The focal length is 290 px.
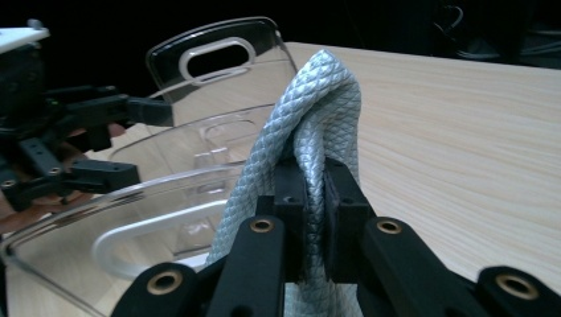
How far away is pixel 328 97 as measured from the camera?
93 millimetres

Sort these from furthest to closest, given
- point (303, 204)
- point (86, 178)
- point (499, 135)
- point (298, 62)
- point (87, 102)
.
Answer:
1. point (298, 62)
2. point (499, 135)
3. point (87, 102)
4. point (86, 178)
5. point (303, 204)

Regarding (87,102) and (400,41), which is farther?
(400,41)

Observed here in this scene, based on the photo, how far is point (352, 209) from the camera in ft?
0.239

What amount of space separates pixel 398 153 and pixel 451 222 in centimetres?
9.5

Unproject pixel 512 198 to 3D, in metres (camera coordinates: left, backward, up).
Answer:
(-0.192, -0.236, -0.033)

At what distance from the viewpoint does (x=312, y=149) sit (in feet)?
0.302

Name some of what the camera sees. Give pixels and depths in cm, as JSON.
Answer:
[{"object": "cloth", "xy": [311, 119], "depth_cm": 9.3}]

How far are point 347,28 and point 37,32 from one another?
1.613 meters

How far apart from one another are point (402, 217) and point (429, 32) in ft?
5.134

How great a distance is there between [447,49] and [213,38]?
182.7 cm

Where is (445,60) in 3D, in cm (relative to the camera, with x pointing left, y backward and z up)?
(-25.4, -43.9, 15.1)

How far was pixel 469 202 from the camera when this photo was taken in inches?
9.54

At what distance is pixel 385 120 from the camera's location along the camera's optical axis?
1.173ft

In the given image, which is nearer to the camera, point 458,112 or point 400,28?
point 458,112

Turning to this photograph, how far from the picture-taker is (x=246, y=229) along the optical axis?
0.222 ft

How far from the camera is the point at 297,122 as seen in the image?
9.0 centimetres

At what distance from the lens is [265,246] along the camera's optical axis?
0.203 feet
